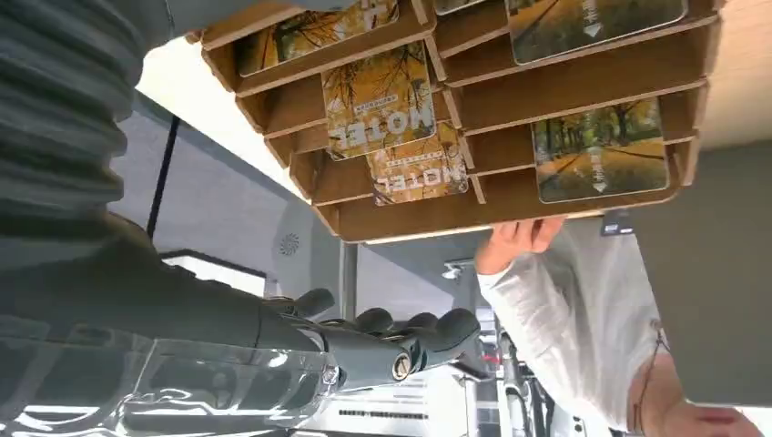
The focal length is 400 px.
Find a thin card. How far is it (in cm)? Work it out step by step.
Pixel: (416, 168)
Opposite edges: (371, 173), (461, 155)
Size in the image = sqrt((461 - 371)**2 + (173 - 155)**2) = 92 px
True size ~ 5.2 cm
Distance from the camera = focal length * true size / size in the image = 400 * 5.2 / 92 = 22.6 cm
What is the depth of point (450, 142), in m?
0.208
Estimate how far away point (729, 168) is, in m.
0.360
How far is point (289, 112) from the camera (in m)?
0.212
